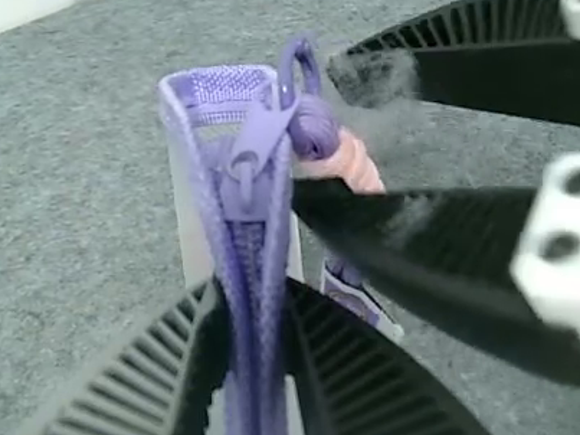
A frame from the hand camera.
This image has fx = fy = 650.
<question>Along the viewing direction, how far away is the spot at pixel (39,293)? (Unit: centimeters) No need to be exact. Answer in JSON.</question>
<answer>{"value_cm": 36}</answer>
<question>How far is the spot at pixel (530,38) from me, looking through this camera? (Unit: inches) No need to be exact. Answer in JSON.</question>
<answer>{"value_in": 5}</answer>
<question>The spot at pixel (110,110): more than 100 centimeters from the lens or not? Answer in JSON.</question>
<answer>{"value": false}</answer>
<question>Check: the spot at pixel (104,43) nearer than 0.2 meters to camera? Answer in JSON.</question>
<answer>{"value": false}</answer>
